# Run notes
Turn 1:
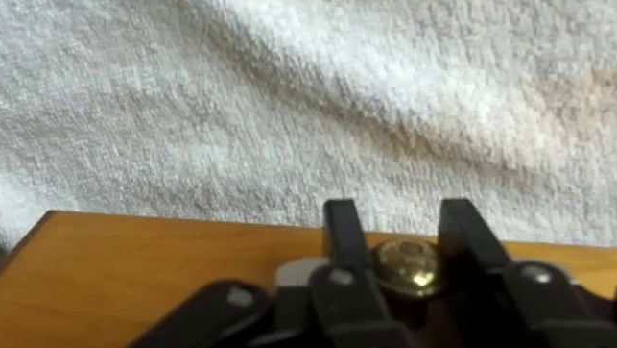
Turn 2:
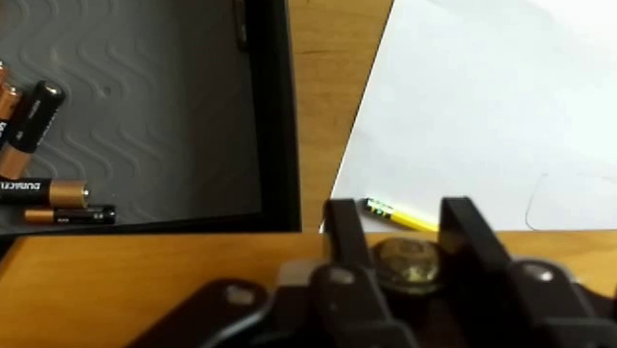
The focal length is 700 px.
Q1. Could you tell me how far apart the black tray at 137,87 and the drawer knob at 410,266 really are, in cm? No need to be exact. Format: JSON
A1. {"answer_cm": 20}

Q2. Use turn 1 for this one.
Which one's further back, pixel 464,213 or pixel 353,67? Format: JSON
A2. {"answer": "pixel 353,67"}

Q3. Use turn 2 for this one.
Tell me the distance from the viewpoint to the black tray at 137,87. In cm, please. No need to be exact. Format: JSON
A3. {"answer_cm": 32}

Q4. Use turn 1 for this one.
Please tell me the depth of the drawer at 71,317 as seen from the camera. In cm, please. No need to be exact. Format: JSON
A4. {"answer_cm": 16}

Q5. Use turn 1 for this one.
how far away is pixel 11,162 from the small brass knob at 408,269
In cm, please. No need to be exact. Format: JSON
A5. {"answer_cm": 16}

